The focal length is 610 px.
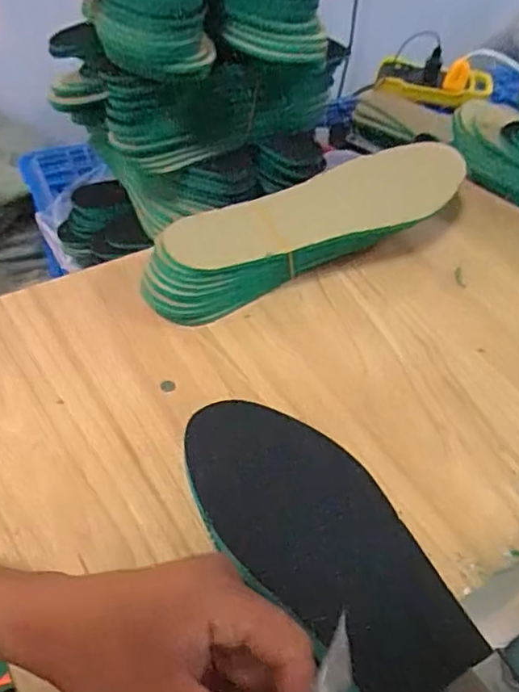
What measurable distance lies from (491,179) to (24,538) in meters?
0.53

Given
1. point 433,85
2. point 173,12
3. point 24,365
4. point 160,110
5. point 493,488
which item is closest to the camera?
point 493,488

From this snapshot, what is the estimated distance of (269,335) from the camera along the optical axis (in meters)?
0.48

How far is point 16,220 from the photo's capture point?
1.20 m

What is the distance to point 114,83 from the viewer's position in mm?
652

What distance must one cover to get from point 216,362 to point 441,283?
211 mm

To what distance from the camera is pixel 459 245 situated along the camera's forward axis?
57.4cm

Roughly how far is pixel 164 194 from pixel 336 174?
0.28m

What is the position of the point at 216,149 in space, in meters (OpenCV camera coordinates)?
(-0.050, -0.213, 0.723)

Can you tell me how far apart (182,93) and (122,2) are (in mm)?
93

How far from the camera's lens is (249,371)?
0.45 m

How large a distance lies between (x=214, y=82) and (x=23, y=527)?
1.614ft

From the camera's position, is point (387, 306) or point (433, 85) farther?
point (433, 85)

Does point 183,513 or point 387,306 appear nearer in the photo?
point 183,513

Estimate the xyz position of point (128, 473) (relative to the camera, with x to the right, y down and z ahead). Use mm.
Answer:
(-85, 85, 382)

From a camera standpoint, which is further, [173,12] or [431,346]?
[173,12]

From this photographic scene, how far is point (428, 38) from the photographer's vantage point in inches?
46.09

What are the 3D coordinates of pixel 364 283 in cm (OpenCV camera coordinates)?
(8.5, -4.6, 51.9)

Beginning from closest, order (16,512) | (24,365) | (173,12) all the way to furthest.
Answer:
(16,512)
(24,365)
(173,12)

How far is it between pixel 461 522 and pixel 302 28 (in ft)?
1.64

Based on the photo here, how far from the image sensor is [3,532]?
0.35 meters

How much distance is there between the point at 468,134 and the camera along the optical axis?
629 millimetres

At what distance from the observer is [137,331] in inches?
18.26
